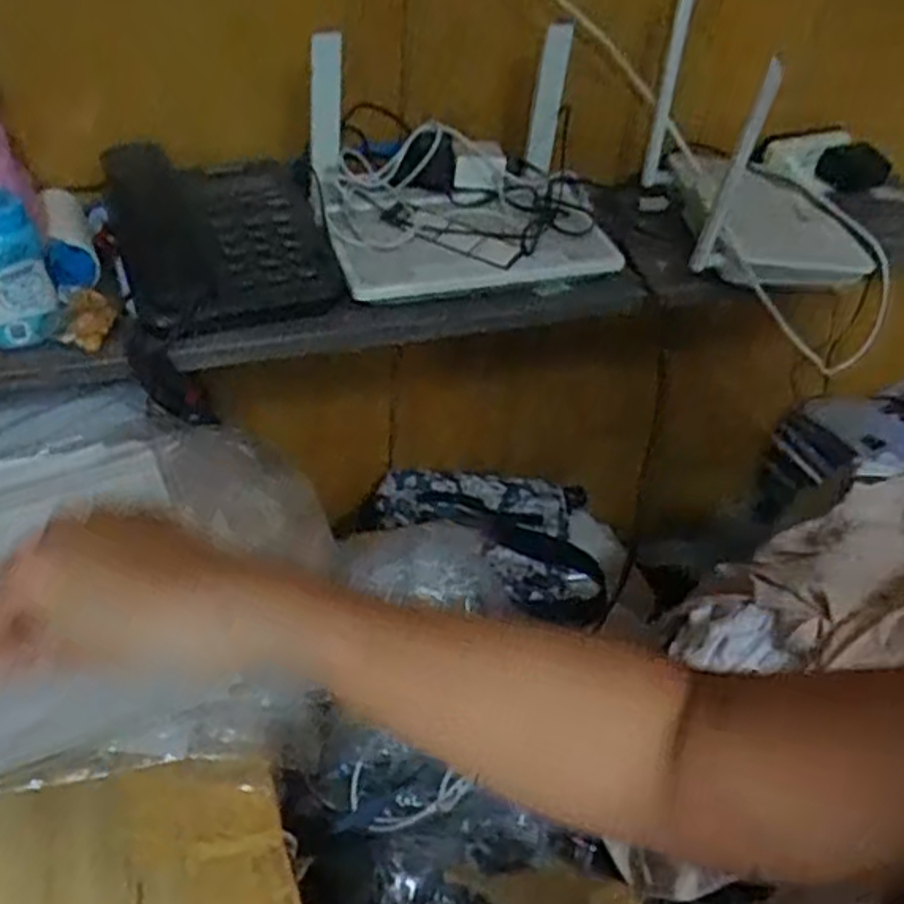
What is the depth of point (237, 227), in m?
0.656
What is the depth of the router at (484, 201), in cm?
71.0
